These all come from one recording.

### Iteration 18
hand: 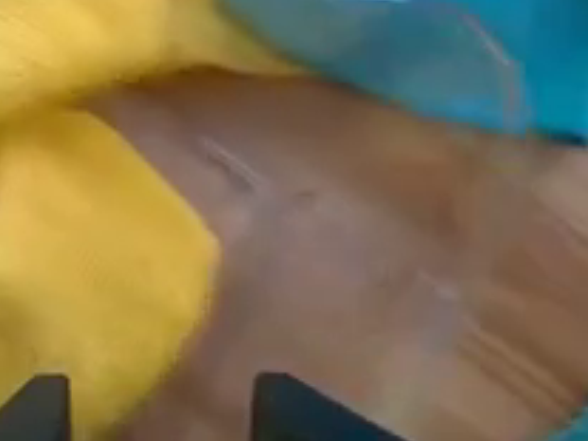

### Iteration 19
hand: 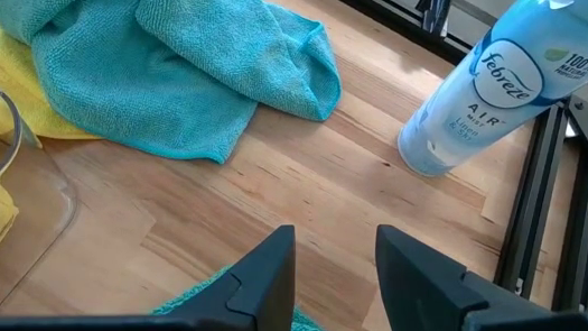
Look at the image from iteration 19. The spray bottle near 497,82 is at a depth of 20.6 cm.
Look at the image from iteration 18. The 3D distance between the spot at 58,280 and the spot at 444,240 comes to 14.6 cm.
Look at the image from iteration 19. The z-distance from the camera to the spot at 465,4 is 36.9 cm.
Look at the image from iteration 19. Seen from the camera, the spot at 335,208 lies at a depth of 29.5 cm.
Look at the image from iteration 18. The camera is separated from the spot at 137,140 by 28.3 cm.
